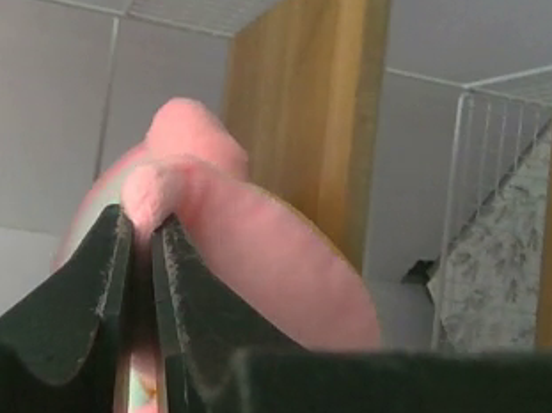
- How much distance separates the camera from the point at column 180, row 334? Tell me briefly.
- 8.3 centimeters, roughly.
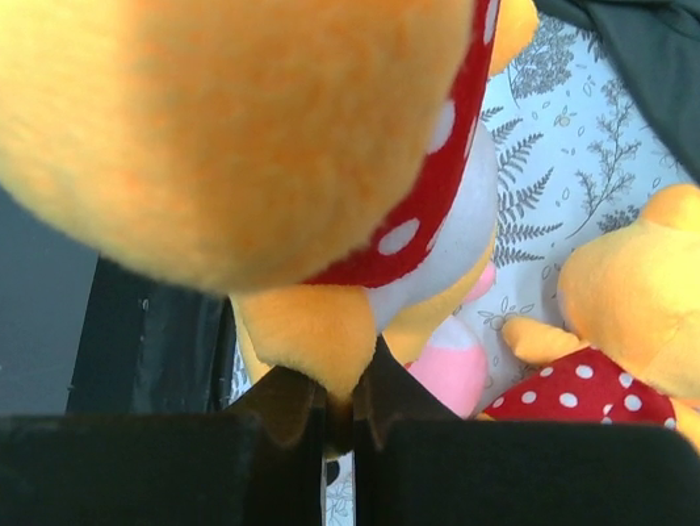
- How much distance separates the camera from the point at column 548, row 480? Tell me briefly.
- 3.2 centimeters, roughly.
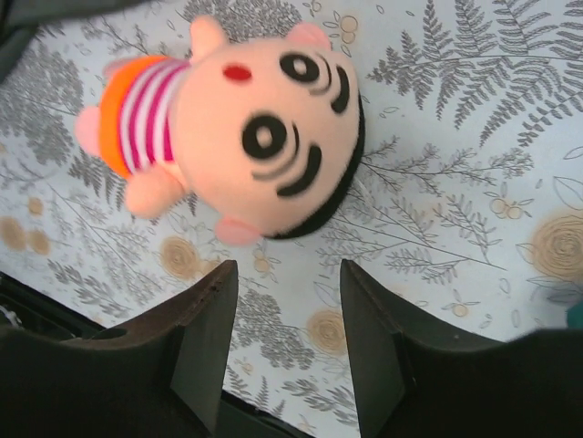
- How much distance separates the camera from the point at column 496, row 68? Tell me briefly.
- 20.8 centimeters, roughly.
